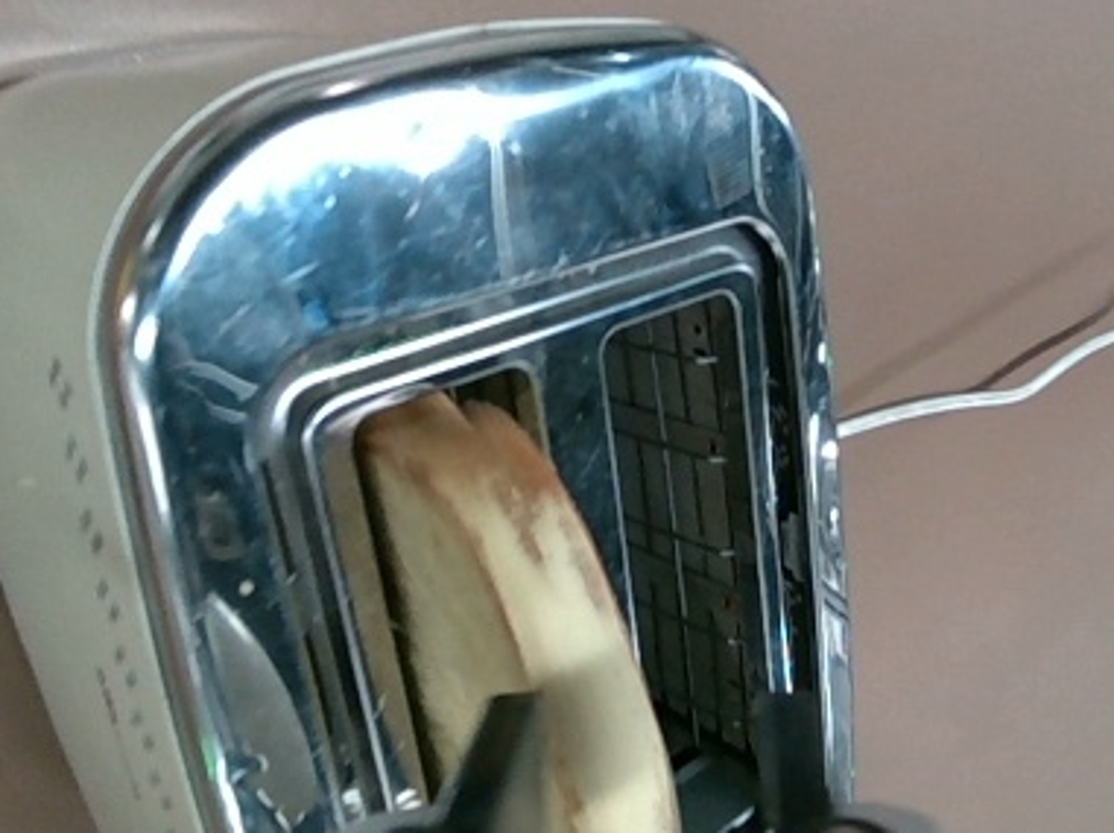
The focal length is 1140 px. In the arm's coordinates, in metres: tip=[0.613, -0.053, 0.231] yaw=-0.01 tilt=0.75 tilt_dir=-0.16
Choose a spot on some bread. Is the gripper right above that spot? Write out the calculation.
Bread: at (521, 659)
Spot straight below the gripper: (523, 667)
Gap right in the picture ≈ -0.001 m
Gap up in the picture ≈ 0.002 m
Picture right, in the arm's axes = (cos(yaw), sin(yaw)) = (cos(-0.01), sin(-0.01)) = (1.000, -0.010)
Picture up, in the arm's axes = (-sin(yaw), cos(yaw)) = (0.010, 1.000)
Move = gap right × picture right + gap up × picture up = -0.001 × (1.000, -0.010) + 0.002 × (0.010, 1.000) = (-0.001, 0.002) m
New position = tip + move = (0.613, -0.053) + (-0.001, 0.002) = (0.612, -0.051) m
Distance to move = √((-0.001)² + 0.002²) = 0.002 m
Lined up (within 0.02 m)? 0.002 < 0.02, so yes
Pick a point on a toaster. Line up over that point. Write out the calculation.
Toaster: at (434, 244)
Spot straight below the gripper: (523, 667)
Gap right in the picture ≈ -0.003 m
Gap up in the picture ≈ 0.070 m
Picture right, in the arm's axes = (cos(yaw), sin(yaw)) = (cos(-0.01), sin(-0.01)) = (1.000, -0.010)
Picture up, in the arm's axes = (-sin(yaw), cos(yaw)) = (0.010, 1.000)
Move = gap right × picture right + gap up × picture up = -0.003 × (1.000, -0.010) + 0.070 × (0.010, 1.000) = (-0.002, 0.070) m
New position = tip + move = (0.613, -0.053) + (-0.002, 0.070) = (0.611, 0.017) m
Distance to move = √((-0.002)² + 0.070²) = 0.070 m
Lined up already (within 0.02 m)? 0.070 ≥ 0.02, so no
